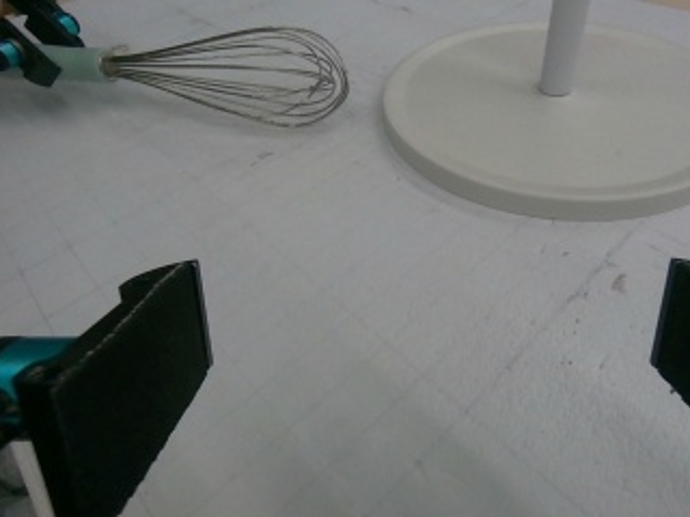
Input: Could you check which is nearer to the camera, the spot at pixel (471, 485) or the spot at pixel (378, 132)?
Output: The spot at pixel (471, 485).
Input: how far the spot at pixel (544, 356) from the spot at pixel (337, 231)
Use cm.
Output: About 10.9 centimeters.
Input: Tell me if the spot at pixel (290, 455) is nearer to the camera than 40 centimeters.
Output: Yes.
